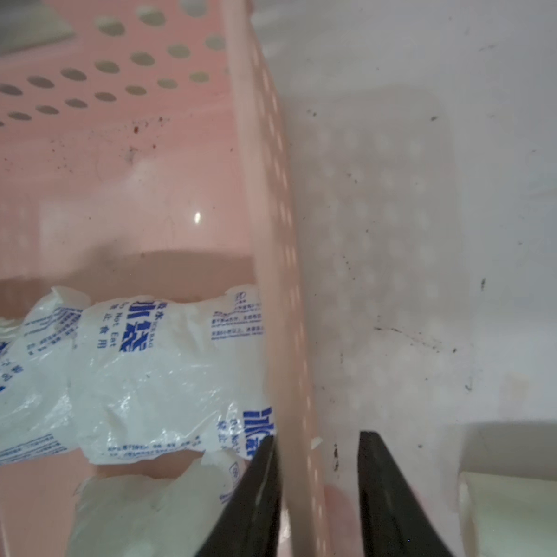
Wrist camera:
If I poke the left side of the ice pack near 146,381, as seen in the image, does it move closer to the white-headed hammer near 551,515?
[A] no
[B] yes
B
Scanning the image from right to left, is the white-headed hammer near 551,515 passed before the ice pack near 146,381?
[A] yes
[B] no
A
